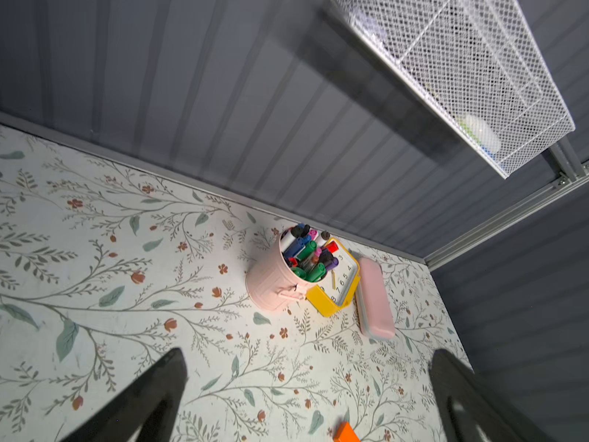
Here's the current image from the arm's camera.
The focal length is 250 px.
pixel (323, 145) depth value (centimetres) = 48
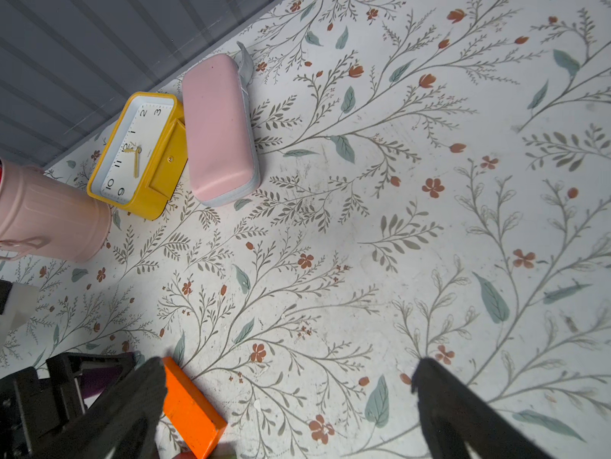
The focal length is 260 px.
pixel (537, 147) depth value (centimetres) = 22
